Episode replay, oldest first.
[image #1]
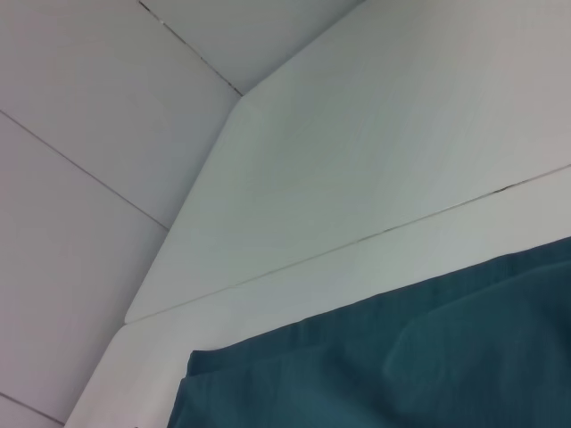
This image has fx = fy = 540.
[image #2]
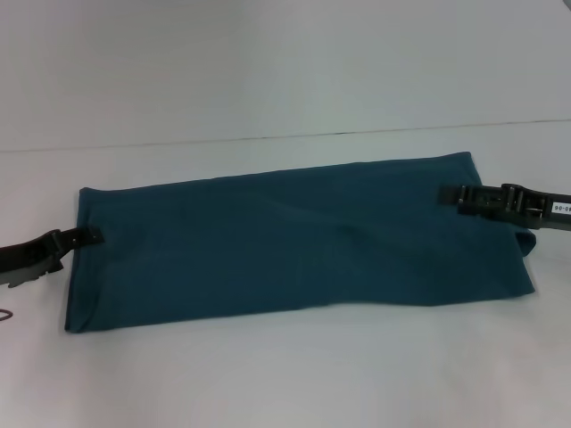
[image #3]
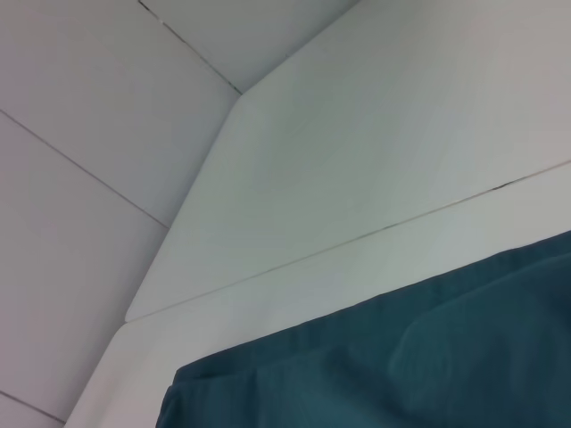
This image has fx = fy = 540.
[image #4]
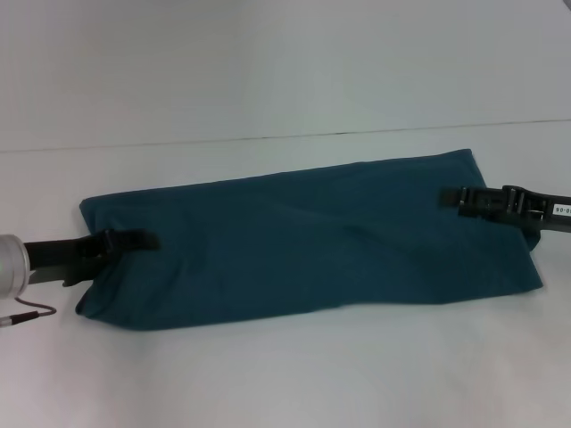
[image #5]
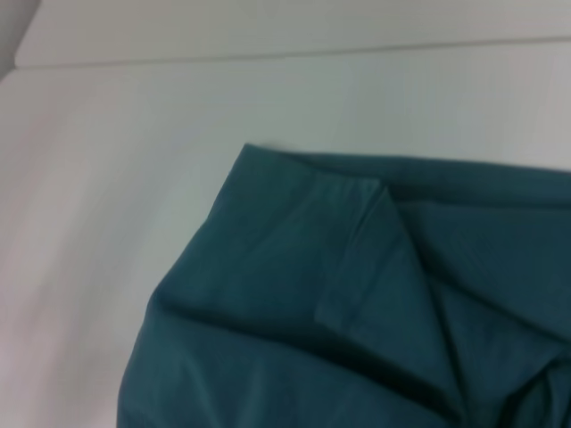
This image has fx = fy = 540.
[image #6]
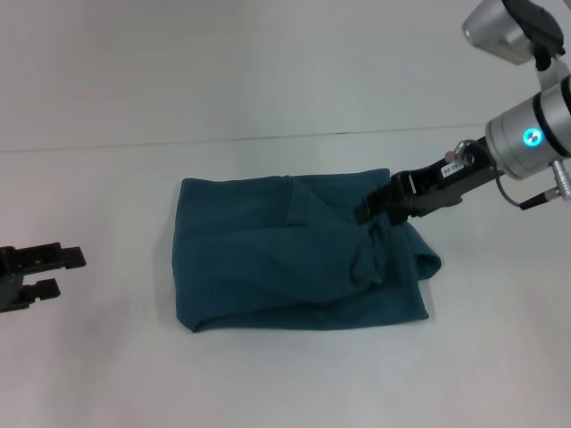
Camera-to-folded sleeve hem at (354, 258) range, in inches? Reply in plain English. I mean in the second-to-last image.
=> In camera coordinates, the folded sleeve hem at (354, 258) has a depth of 13.1 inches.
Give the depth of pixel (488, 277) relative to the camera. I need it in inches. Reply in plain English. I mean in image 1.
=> Pixel (488, 277) has a depth from the camera of 14.6 inches.
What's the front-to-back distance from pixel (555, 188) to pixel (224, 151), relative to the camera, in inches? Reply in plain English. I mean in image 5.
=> The distance from the camera to pixel (224, 151) minus the distance to pixel (555, 188) comes out to 5.7 inches.
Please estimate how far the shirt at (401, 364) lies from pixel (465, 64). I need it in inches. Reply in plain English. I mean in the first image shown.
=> The segment joining the shirt at (401, 364) and pixel (465, 64) has a length of 13.3 inches.
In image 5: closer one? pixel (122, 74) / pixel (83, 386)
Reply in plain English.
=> From the camera's viewpoint, the closer of pixel (122, 74) and pixel (83, 386) is pixel (83, 386).
